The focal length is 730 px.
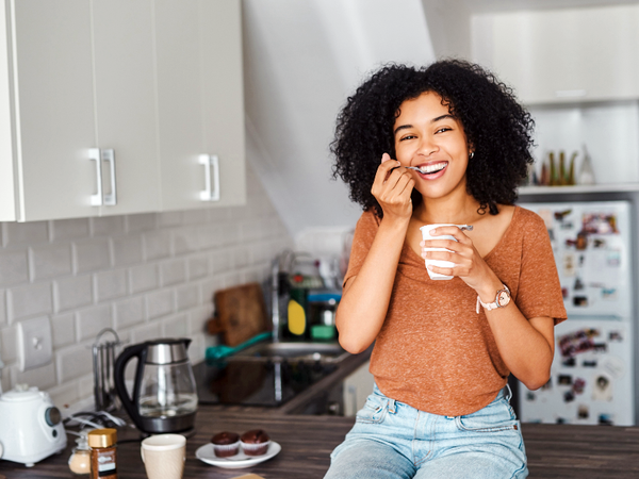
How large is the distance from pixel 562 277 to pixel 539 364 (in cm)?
249

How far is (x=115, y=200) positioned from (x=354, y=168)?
521mm

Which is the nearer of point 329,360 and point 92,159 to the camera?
point 92,159

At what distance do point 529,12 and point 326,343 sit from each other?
189 centimetres

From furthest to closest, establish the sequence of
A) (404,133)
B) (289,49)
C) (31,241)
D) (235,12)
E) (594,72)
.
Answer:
(594,72) > (289,49) > (235,12) > (31,241) > (404,133)

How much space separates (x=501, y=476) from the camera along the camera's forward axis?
120 cm

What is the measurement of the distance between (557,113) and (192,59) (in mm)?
2381

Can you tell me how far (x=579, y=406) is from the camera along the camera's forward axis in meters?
3.66

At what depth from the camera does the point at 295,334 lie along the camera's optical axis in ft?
10.4

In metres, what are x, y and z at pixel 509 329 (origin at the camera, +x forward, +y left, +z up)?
(1.27, -0.34, -0.16)

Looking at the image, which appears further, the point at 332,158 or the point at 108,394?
the point at 332,158

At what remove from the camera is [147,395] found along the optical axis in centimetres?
188

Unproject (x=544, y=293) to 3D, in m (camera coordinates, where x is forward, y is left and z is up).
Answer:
(1.35, -0.42, -0.10)

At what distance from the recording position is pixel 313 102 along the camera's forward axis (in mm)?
2890

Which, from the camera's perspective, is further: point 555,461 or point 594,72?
point 594,72

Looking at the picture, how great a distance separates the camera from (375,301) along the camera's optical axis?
4.38ft

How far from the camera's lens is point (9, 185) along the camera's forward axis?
1310mm

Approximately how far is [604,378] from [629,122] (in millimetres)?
1303

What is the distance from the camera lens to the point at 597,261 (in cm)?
357

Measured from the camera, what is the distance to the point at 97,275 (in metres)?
2.11

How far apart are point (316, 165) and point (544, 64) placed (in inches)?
49.6

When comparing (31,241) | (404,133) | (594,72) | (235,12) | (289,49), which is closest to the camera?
(404,133)

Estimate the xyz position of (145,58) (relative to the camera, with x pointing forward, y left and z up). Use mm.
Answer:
(1713, 403, 422)
